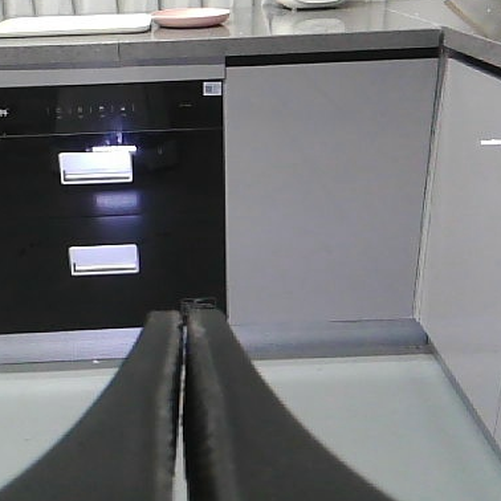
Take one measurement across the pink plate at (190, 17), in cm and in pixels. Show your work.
Physical size ~ 17.9 cm
Opposite edges: (153, 17), (227, 17)
Apparent size = 227 - 153 = 74 px
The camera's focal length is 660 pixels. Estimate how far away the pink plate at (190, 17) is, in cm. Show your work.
Depth = focal length * physical size / apparent size = 660 * 17.9 / 74 = 159.6 cm
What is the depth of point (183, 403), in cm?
10.0
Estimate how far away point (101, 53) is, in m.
1.389
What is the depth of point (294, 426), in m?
0.081
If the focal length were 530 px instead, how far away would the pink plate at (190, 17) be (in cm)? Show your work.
Depth = focal length * physical size / apparent size = 530 * 17.9 / 74 = 128.2 cm
